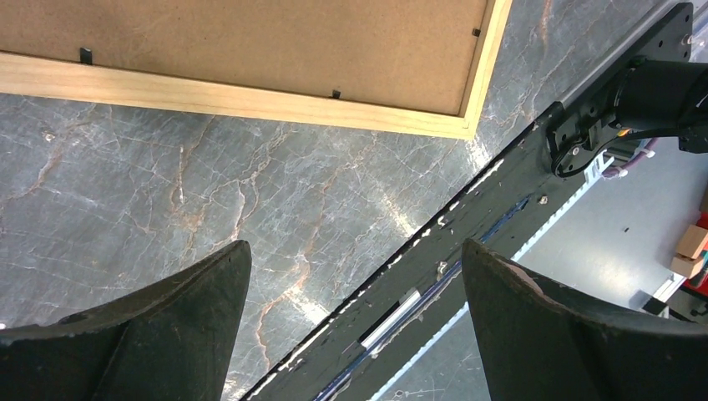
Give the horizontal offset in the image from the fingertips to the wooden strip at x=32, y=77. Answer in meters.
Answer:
Left 0.135 m
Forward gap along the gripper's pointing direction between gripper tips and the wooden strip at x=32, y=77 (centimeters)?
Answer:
Approximately 5.7 cm
